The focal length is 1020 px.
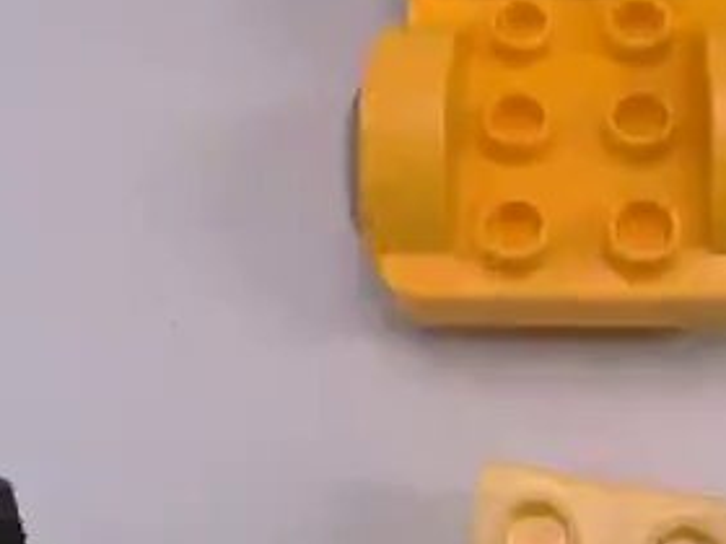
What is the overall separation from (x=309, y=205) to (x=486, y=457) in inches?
1.84

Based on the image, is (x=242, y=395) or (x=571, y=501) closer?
(x=571, y=501)

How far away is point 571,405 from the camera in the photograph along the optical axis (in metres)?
0.136

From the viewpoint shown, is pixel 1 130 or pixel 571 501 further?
pixel 1 130

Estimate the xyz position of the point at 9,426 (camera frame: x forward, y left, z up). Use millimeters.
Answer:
(150, 48, -21)

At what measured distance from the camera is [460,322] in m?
0.133

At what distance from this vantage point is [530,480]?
0.372 feet

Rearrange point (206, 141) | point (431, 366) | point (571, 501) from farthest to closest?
1. point (206, 141)
2. point (431, 366)
3. point (571, 501)

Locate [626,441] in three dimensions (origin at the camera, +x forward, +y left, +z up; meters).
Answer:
(0.132, -0.035, -0.022)

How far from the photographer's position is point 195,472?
142mm

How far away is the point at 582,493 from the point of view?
11.1 centimetres

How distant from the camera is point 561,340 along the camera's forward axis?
14.0cm

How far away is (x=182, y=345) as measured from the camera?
5.91 inches

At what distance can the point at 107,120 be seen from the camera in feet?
0.556

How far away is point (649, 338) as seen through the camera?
137 mm

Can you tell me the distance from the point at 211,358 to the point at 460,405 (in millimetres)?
36

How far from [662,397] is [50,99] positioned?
0.357 feet

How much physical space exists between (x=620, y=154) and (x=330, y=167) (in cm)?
5.0

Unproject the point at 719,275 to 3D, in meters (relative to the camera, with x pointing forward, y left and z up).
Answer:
(0.118, -0.043, -0.001)

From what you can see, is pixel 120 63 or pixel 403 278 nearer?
pixel 403 278

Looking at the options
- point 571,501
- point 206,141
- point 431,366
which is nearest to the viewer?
point 571,501

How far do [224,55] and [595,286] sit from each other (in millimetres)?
80

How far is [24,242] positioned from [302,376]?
0.163 feet
